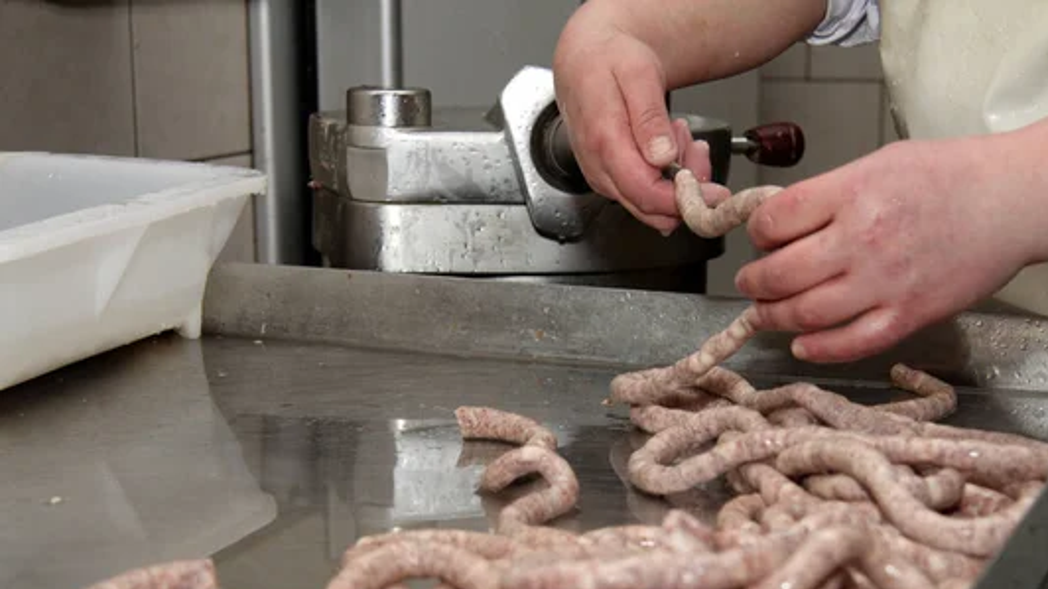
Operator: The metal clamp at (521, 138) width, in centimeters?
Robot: 4.0 cm wide.
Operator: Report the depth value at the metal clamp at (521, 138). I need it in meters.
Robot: That's 1.563 m.
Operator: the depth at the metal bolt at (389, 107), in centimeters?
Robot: 157.5 cm.
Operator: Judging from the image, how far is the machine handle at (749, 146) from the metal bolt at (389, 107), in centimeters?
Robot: 25.0 cm
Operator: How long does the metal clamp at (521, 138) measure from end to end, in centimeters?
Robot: Approximately 11.2 cm.
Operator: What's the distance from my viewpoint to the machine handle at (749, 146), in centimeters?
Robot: The camera is 164.8 cm from the machine handle at (749, 146).
